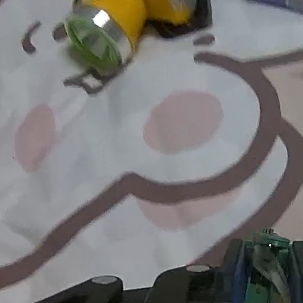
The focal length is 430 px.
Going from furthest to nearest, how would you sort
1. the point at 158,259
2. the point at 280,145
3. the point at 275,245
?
1. the point at 280,145
2. the point at 158,259
3. the point at 275,245

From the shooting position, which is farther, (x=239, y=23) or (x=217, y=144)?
(x=239, y=23)

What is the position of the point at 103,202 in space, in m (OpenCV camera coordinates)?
(-0.026, 0.026, 0.221)

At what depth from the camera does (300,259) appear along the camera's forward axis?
11.4 cm

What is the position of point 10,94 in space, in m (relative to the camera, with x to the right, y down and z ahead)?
(-0.098, -0.037, 0.281)

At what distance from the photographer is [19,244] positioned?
221 mm

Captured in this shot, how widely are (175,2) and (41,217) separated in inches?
6.18

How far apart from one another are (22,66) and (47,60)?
0.020 metres

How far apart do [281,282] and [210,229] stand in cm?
8.0

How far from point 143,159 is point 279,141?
75 millimetres

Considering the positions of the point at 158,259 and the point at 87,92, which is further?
the point at 87,92

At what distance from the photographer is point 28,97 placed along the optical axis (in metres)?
0.277

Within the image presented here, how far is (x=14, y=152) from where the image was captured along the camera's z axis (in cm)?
25.7

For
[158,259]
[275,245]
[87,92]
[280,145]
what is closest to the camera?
[275,245]

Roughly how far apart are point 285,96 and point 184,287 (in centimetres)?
17.6

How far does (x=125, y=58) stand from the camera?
269mm

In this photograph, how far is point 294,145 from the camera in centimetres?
22.3

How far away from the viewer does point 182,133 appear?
238 millimetres

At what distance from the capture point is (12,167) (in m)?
0.250

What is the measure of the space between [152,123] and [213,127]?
1.38 inches

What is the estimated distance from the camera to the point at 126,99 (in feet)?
0.859

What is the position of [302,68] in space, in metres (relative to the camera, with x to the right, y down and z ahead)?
(0.093, -0.052, 0.251)

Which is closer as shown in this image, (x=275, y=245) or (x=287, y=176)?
(x=275, y=245)
